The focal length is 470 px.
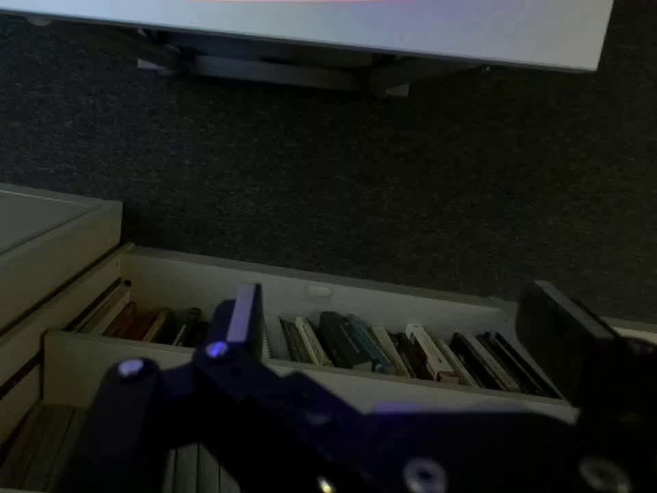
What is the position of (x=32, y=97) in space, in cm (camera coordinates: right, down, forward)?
(-69.9, -35.2, 106.6)

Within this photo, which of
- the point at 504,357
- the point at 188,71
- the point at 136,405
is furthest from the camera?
the point at 504,357

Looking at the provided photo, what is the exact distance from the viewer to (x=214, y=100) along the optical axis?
1.10m

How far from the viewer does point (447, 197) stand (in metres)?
1.21

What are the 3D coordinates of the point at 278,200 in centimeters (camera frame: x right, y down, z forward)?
(-12.6, -11.5, 117.4)

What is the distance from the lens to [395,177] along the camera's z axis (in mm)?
1184

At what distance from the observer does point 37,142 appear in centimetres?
109.2

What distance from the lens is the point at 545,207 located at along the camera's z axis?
1240 mm

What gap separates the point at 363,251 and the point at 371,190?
162mm

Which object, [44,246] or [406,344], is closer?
[44,246]

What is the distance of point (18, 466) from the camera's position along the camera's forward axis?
0.66m

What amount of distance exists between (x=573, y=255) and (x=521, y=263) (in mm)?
138

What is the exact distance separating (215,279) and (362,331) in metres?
0.38

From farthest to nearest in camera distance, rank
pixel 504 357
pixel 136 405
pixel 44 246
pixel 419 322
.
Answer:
pixel 419 322 → pixel 504 357 → pixel 44 246 → pixel 136 405

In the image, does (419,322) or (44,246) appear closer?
(44,246)

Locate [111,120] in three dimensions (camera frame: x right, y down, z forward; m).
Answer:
(-0.520, -0.303, 1.091)

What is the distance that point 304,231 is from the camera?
1.20 m

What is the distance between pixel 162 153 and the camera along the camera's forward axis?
3.678 ft

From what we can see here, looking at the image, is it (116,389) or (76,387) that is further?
(76,387)

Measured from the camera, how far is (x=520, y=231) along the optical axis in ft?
4.11

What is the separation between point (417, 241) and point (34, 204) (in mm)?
905

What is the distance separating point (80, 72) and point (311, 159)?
578 mm

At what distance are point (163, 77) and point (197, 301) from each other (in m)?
0.54
